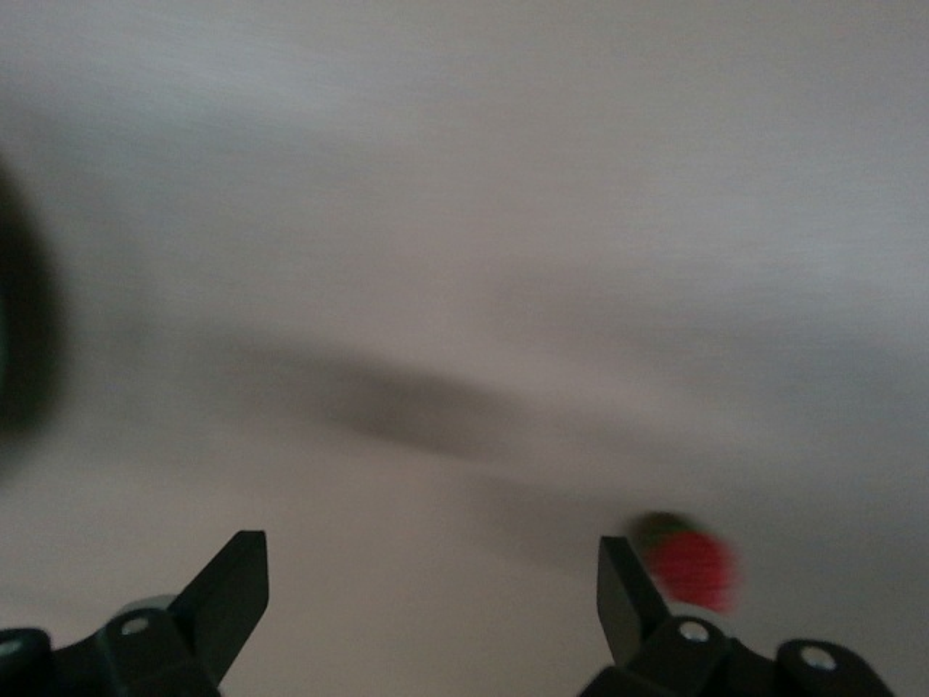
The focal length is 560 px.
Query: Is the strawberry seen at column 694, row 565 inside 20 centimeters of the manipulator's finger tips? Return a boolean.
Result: true
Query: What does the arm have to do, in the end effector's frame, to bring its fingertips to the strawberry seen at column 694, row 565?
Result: 9.6 centimeters right, 2.2 centimeters down and 4.6 centimeters forward
